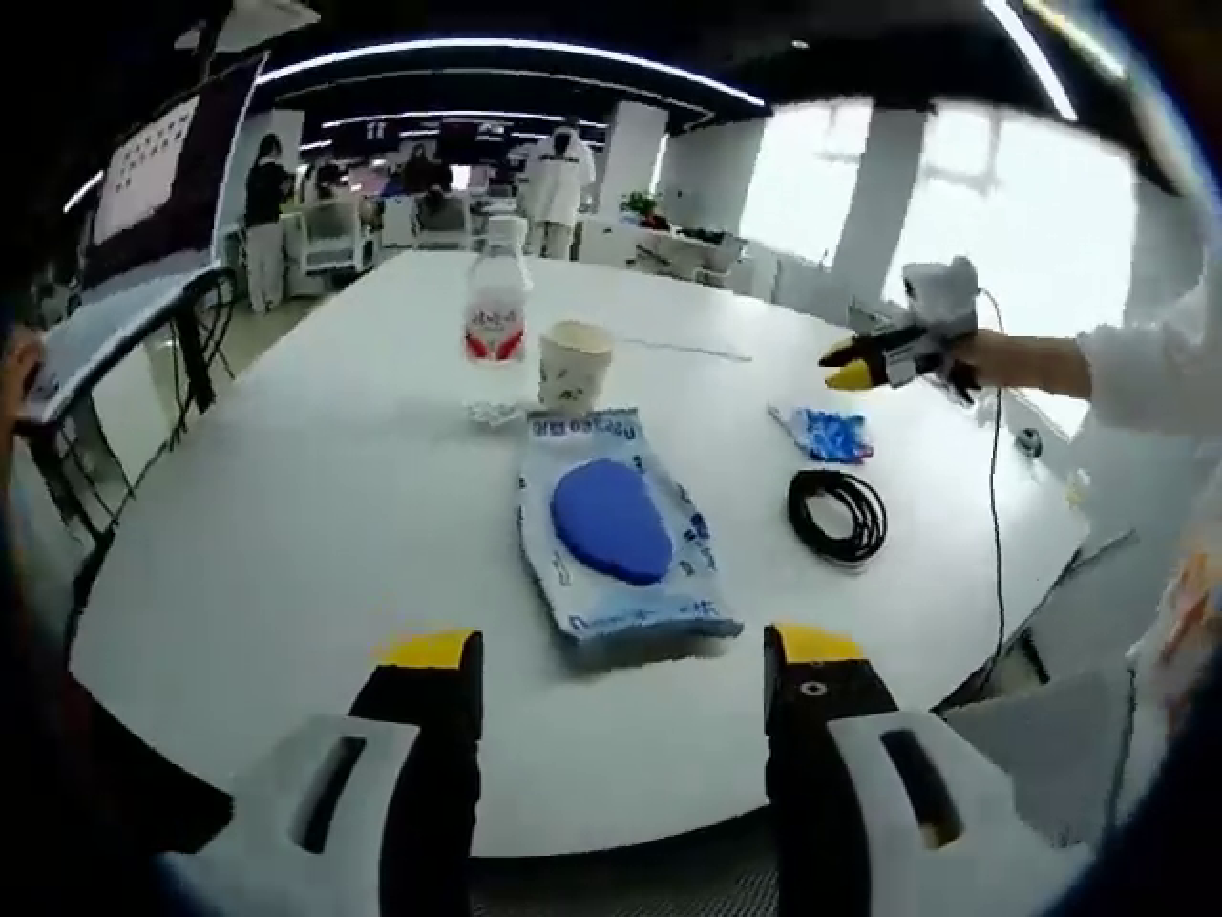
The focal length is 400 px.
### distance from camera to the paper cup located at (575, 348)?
30.8 centimeters

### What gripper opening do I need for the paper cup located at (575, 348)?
5.5 centimeters

